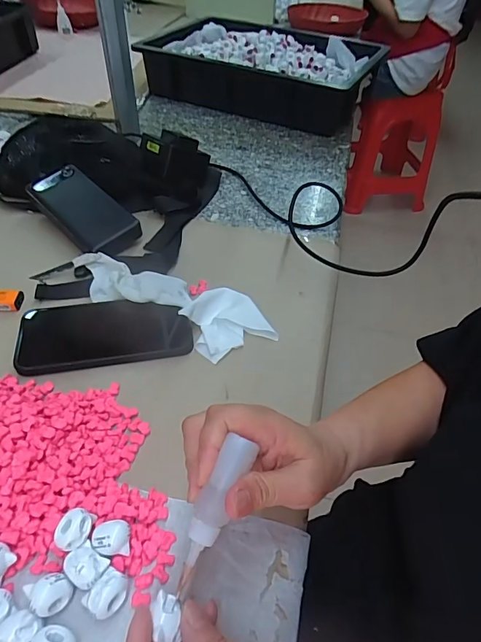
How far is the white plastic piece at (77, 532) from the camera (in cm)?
28.1
